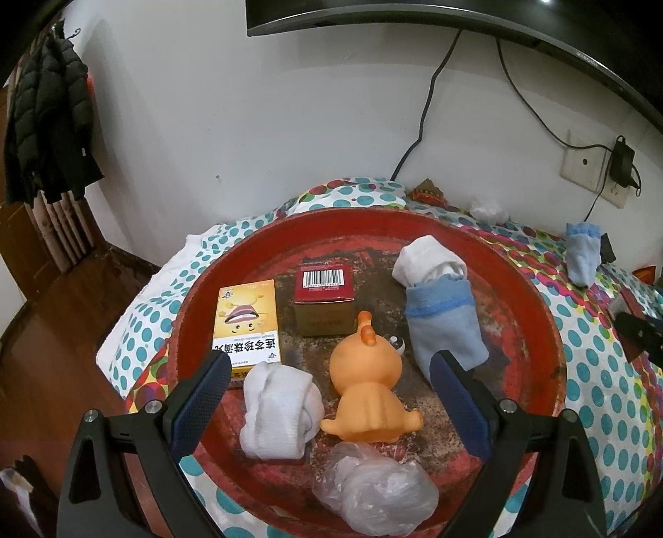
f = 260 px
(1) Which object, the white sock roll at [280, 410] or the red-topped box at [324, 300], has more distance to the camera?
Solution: red-topped box
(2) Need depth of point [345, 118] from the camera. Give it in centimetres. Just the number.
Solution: 38.0
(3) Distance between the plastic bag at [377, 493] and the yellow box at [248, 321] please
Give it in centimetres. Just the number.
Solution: 14.8
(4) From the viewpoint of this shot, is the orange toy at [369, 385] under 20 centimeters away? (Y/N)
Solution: Y
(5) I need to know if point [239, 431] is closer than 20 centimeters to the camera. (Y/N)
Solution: Y
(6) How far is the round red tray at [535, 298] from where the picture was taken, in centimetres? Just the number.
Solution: 18.4
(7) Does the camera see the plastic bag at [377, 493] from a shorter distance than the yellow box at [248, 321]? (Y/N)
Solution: Y
